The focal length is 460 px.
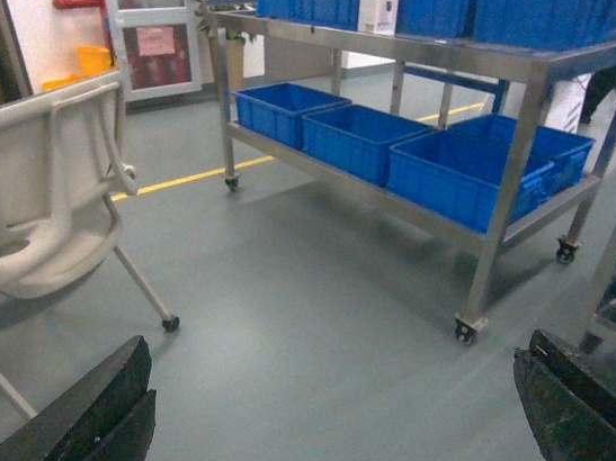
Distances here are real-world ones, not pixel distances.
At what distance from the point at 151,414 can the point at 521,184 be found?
1.410 m

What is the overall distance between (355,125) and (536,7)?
35.24 inches

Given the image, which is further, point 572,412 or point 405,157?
point 405,157

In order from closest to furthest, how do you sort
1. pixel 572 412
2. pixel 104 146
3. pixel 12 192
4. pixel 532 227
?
pixel 572 412
pixel 12 192
pixel 104 146
pixel 532 227

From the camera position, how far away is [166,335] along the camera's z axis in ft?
4.978

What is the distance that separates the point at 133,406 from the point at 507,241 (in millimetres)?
1395

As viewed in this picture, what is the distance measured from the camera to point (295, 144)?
1941mm

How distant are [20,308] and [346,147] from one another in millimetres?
1156

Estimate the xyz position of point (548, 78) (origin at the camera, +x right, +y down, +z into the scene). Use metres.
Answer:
(0.554, -0.352, 1.062)

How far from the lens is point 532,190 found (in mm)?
1404

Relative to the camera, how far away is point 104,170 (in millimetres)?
1074

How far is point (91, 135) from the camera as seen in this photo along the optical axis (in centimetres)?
98.9

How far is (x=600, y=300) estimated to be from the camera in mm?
1186

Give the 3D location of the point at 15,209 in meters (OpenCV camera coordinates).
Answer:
(-0.562, -0.040, 0.862)

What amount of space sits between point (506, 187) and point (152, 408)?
125.7cm

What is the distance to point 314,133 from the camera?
5.955ft

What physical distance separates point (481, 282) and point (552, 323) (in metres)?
0.451

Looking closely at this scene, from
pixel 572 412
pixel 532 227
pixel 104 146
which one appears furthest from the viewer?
pixel 532 227

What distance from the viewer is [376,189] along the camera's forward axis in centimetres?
162.3

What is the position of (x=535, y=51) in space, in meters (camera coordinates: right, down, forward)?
(0.617, -0.489, 1.253)

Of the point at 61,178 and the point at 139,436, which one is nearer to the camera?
the point at 139,436

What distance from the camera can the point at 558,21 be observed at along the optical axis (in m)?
1.264

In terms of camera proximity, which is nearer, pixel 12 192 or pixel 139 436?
pixel 139 436
